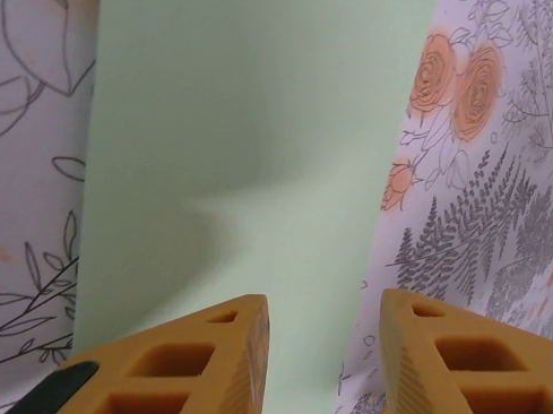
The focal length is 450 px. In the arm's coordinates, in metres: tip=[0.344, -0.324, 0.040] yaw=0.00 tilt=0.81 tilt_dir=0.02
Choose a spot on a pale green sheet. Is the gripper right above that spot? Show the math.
Pale green sheet: at (268, 2)
Spot straight below the gripper: (243, 256)
Offset right in the picture ~ 0.013 m
Offset up in the picture ~ 0.060 m
Picture right, in the arm's axes = (cos(yaw), sin(yaw)) = (cos(0.00), sin(0.00)) = (1.000, 0.000)
Picture up, in the arm's axes = (-sin(yaw), cos(yaw)) = (0.000, 1.000)
Move = offset right * picture right + offset up * picture up = 0.013 * (1.000, 0.000) + 0.060 * (0.000, 1.000) = (0.013, 0.060) m
Target = tip + move = (0.344, -0.324) + (0.013, 0.060) = (0.357, -0.264) m
Length of the move = sqrt(0.013**2 + 0.060**2) = 0.061 m
Lined up (within 0.02 m)? 0.061 >= 0.02, so no
